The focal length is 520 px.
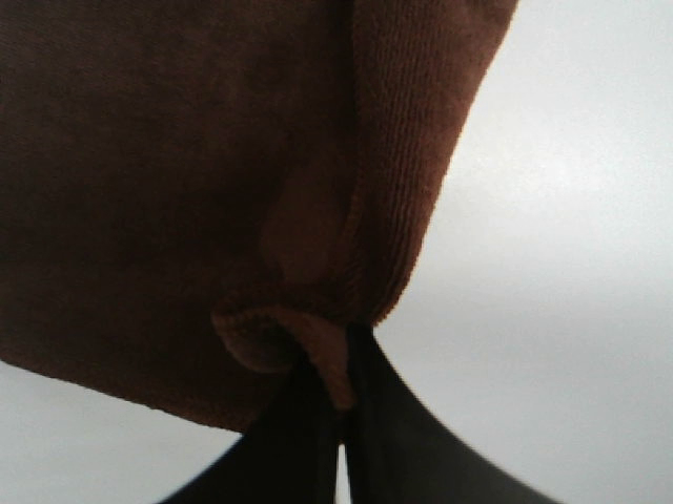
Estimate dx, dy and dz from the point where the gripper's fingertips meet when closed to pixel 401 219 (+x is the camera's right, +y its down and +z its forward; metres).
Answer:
(0.018, -0.034, 0.015)

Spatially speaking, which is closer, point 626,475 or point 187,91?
point 187,91

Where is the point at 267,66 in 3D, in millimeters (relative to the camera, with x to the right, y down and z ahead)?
(-20, -49, 158)

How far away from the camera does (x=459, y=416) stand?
0.689 ft

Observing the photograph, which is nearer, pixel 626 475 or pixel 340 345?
pixel 340 345

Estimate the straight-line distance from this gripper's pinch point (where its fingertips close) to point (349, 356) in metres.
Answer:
0.022

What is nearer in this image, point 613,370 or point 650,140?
point 650,140

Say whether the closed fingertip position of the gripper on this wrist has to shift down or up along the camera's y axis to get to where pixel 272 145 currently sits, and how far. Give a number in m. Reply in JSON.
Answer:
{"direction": "up", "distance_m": 0.058}

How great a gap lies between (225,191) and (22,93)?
6.5 cm

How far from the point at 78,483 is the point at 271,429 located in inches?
6.65

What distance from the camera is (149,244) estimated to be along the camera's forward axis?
16.7 cm

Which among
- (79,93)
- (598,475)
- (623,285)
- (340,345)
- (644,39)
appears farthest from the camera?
(598,475)

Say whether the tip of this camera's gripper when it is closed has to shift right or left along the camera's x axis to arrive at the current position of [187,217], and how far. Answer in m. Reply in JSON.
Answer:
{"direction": "left", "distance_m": 0.047}

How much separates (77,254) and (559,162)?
0.166 metres

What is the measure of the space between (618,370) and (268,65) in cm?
18.0

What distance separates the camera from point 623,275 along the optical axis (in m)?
0.200

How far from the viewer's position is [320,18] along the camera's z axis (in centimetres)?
15.5

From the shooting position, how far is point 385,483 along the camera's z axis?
0.062 metres

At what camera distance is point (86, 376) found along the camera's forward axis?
0.165 metres

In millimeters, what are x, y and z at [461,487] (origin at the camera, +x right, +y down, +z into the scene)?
(15, 30, 61)

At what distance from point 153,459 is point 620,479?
0.196 m

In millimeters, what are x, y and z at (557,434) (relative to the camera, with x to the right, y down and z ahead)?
(92, 85, 217)

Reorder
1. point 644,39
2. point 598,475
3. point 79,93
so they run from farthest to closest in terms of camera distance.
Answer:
point 598,475 → point 644,39 → point 79,93

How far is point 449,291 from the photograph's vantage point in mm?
195

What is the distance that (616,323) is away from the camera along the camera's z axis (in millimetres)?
205

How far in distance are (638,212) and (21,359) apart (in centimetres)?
21.8

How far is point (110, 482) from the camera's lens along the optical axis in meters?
0.204
